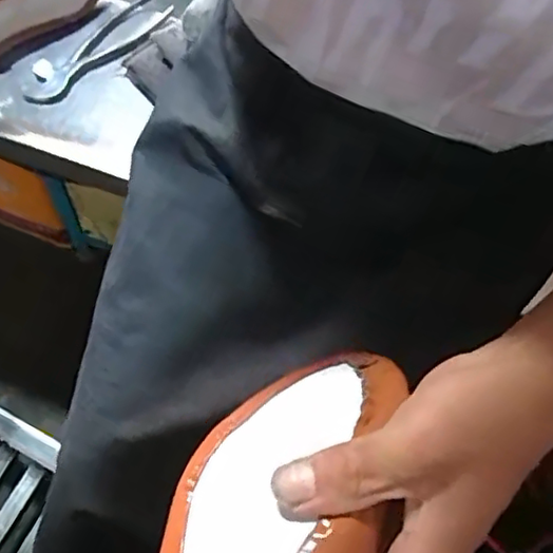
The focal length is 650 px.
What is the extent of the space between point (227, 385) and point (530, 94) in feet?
0.893

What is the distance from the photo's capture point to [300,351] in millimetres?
487

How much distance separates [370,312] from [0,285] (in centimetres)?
106.8

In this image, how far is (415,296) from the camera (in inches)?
19.17

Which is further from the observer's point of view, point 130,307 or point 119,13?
point 119,13

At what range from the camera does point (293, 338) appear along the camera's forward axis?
1.607 feet

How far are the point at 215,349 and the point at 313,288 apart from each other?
0.087 meters

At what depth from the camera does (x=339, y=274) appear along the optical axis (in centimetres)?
49.4

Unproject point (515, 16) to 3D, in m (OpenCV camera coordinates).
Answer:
(0.096, -0.106, 0.287)

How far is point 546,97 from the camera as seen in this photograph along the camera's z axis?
33.6 centimetres

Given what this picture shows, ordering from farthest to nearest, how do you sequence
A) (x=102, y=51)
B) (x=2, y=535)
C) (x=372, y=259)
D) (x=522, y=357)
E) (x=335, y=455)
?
1. (x=2, y=535)
2. (x=102, y=51)
3. (x=372, y=259)
4. (x=522, y=357)
5. (x=335, y=455)

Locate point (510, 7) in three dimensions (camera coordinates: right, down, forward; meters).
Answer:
(0.093, -0.108, 0.284)

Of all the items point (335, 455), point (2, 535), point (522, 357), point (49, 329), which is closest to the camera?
point (335, 455)

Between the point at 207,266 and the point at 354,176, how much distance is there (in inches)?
5.02

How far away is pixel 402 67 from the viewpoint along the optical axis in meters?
0.387

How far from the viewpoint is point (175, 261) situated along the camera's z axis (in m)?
0.498

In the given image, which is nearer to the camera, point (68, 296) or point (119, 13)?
point (119, 13)

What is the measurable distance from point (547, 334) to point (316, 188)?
0.736ft

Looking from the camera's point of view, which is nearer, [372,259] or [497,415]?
[497,415]

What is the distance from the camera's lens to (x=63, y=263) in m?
1.409

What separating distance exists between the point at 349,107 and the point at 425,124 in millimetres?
77

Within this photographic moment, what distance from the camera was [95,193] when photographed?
1136 millimetres

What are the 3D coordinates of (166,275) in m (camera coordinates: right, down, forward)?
(-0.085, 0.000, 0.496)
